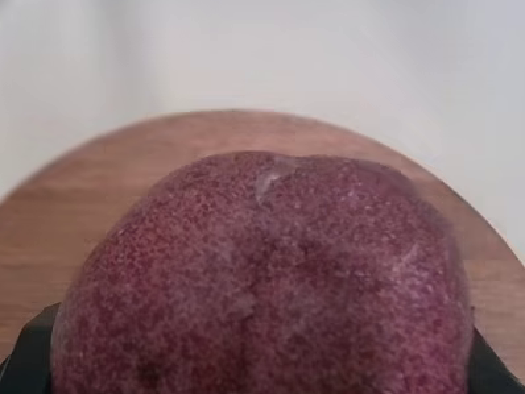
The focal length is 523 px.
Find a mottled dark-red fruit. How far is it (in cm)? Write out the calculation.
Pixel: (262, 351)
Opposite edges: (51, 343), (466, 371)
Span in pixels = sqrt((466 - 51)^2 + (371 - 343)^2) = 416 px
True span ≈ 5.0 cm
Distance = focal length * true span / span in pixels = 523 * 5.0 / 416 = 6.3 cm
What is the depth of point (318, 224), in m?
0.062
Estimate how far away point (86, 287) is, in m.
0.065
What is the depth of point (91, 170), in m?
0.143
